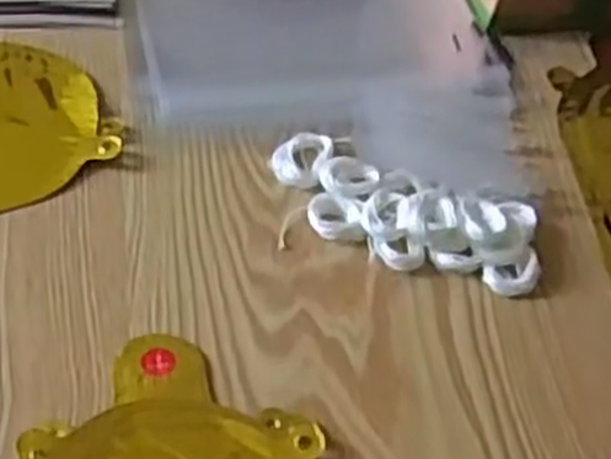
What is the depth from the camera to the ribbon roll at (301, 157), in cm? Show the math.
Opposite edges: (272, 154), (334, 154)
Real size parallel to the image plane ≈ 3.2 cm
Size in pixels = 334 - 272 = 62 px
Focal length ≈ 980 px
Distance from the camera = focal length · real size / size in pixels = 980 · 3.2 / 62 = 50.6 cm
